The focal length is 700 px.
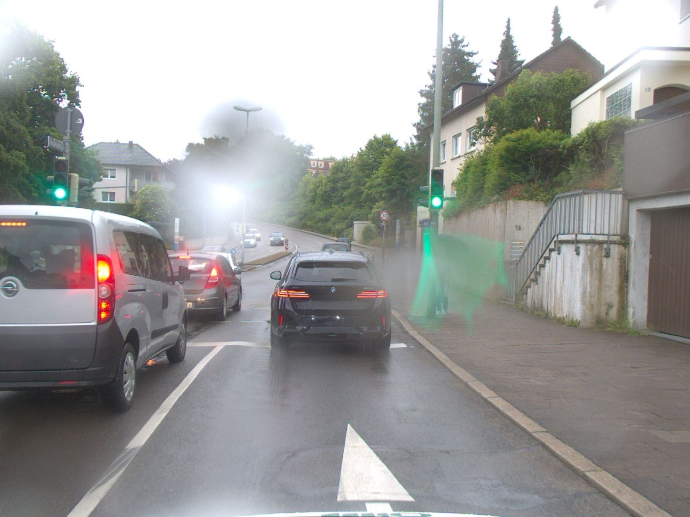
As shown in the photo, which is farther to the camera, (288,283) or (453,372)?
(288,283)

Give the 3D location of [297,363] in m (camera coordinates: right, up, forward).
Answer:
(-0.66, -1.39, 9.69)

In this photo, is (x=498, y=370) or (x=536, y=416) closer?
(x=536, y=416)

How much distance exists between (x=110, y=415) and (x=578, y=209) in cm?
1041

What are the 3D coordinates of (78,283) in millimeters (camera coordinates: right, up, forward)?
(-2276, -201, 5929)

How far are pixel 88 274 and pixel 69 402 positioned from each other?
3.40ft

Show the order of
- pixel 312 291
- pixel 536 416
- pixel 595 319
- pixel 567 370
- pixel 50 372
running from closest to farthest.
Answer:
pixel 50 372 < pixel 536 416 < pixel 567 370 < pixel 312 291 < pixel 595 319

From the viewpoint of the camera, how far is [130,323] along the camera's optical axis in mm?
6209

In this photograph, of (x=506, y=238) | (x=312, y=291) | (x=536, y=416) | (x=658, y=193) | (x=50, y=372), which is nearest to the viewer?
(x=50, y=372)

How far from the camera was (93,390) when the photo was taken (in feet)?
19.9

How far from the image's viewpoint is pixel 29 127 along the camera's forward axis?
5475 cm

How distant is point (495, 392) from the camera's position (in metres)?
7.49

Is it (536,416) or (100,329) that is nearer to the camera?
(100,329)

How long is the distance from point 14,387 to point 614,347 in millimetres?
8543

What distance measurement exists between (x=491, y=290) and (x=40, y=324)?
52.7ft

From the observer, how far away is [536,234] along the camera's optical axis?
16.2 meters

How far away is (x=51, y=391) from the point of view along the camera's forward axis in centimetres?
580

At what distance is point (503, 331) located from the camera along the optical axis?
12796 millimetres

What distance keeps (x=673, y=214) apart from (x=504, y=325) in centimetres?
364

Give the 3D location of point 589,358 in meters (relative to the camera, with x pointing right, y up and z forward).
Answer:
(3.43, -1.34, 9.80)

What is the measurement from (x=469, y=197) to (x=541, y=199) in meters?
6.60

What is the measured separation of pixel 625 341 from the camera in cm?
1177

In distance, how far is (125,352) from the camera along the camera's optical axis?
6.17m
